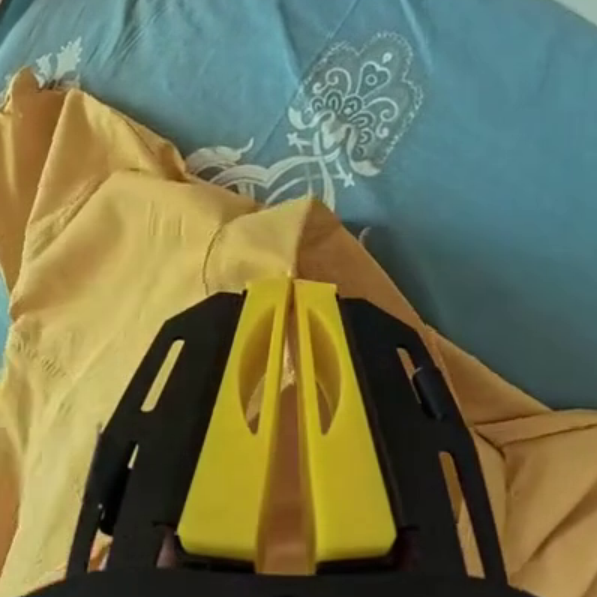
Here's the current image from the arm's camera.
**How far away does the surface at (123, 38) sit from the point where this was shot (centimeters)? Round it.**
39 cm.

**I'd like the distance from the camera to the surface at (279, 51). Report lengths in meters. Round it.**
0.34 m.

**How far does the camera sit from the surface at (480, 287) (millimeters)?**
283 mm.

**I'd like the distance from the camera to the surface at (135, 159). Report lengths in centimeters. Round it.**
36 cm.

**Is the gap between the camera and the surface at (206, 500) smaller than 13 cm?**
Yes.

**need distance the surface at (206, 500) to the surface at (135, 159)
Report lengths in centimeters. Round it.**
36 cm.

